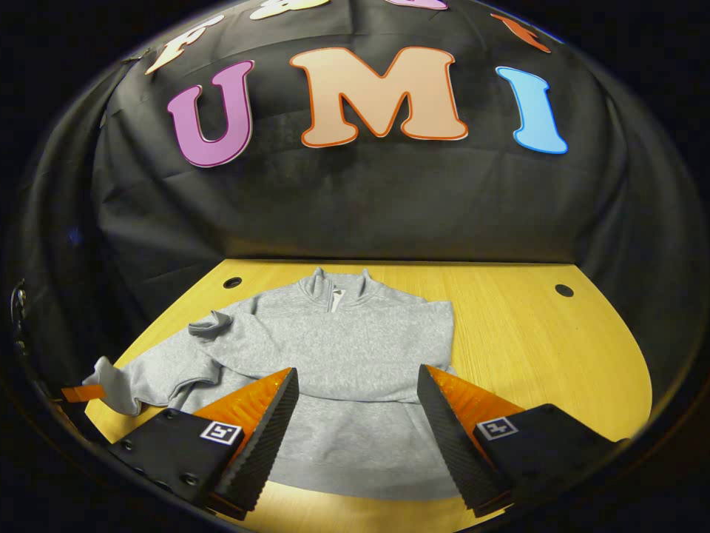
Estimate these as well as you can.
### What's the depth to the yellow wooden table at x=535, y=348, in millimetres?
287 mm

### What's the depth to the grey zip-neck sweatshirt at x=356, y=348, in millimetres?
319 mm

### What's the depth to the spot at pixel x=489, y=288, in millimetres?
449 mm

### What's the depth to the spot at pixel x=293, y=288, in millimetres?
482 mm

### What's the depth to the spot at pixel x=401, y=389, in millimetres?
252 mm

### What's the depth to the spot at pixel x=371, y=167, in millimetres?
479 mm

